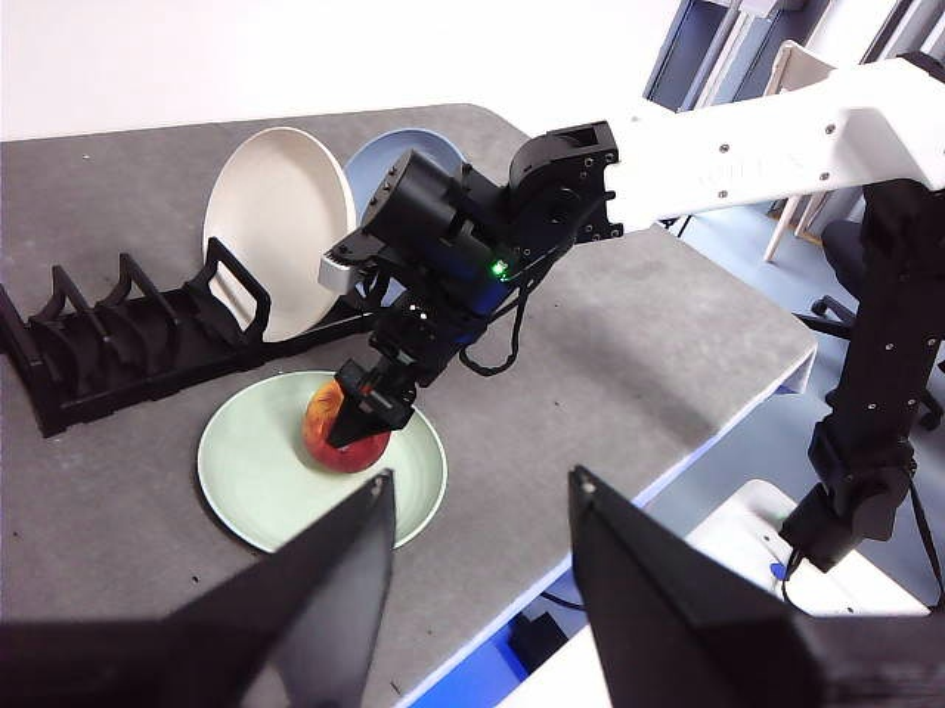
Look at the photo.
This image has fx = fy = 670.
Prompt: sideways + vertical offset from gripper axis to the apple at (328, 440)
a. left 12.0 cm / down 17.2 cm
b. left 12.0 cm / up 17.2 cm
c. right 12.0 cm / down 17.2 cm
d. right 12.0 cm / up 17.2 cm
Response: a

